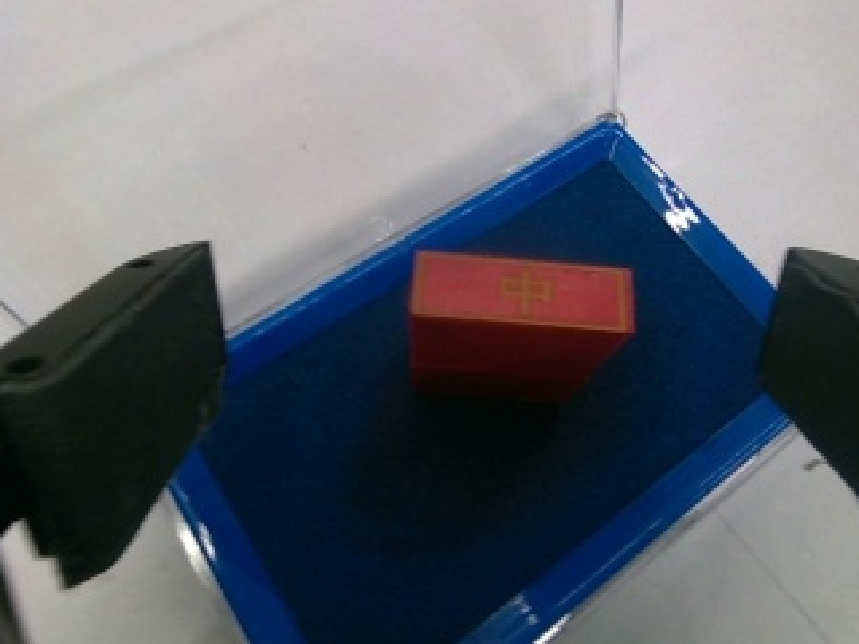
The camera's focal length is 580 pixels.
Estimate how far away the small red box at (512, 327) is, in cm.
8.7
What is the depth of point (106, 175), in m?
0.16
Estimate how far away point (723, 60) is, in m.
0.18
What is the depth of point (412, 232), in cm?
13.2
